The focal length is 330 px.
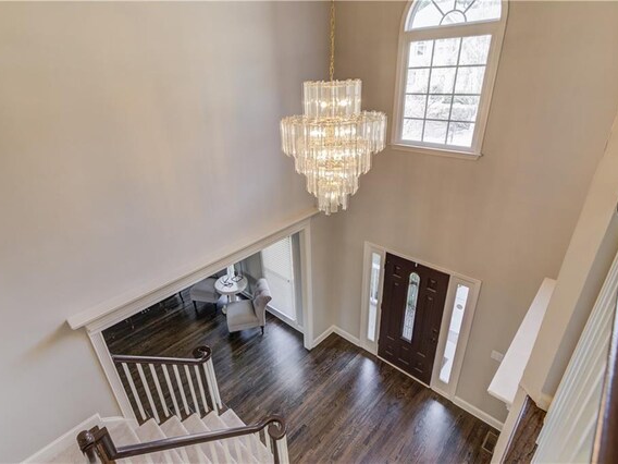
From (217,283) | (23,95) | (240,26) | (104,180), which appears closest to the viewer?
(23,95)

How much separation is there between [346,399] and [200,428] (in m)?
2.18

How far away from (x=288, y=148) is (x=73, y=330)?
2.42 metres

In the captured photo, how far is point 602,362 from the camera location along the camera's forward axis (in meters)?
0.85

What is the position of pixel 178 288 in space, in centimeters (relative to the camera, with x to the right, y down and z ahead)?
(-138, 59, 348)

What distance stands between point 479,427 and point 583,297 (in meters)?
3.87

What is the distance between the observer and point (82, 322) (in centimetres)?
278

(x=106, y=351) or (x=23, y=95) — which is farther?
(x=106, y=351)

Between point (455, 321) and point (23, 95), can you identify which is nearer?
point (23, 95)

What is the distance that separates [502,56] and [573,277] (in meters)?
2.46

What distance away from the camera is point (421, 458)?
419cm

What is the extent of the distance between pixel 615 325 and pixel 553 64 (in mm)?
3189

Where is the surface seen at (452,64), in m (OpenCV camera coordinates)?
(1.50, -1.76, 3.55)

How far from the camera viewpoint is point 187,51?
2.91 m

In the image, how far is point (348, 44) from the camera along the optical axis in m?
4.16

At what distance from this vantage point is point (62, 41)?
225cm

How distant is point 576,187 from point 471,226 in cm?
103

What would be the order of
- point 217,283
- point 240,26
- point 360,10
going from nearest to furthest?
point 240,26, point 360,10, point 217,283

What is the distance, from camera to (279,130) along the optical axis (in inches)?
156

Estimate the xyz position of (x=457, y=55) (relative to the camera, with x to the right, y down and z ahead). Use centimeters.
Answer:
(153, -182, 348)

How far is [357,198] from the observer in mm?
4852

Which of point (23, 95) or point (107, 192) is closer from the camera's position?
point (23, 95)

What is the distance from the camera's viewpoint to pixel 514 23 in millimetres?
2994
